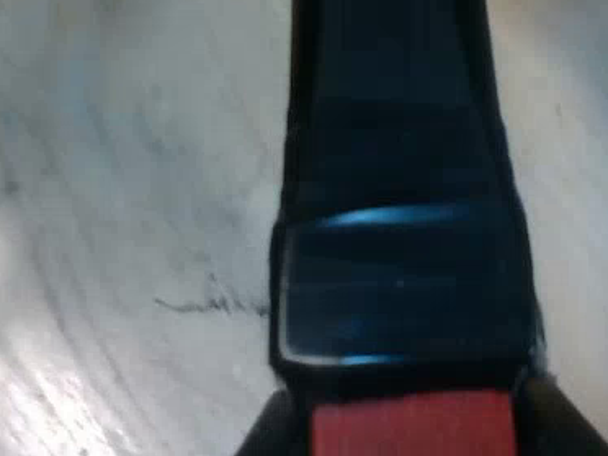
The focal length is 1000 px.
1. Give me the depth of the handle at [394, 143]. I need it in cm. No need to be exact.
10 centimeters
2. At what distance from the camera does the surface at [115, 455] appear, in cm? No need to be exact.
26 centimeters
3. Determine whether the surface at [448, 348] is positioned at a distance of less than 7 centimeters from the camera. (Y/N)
N
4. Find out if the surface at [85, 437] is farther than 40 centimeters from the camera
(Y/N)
N
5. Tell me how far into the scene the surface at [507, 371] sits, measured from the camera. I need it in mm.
91 millimeters
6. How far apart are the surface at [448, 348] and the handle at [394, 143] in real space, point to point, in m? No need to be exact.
0.02 meters
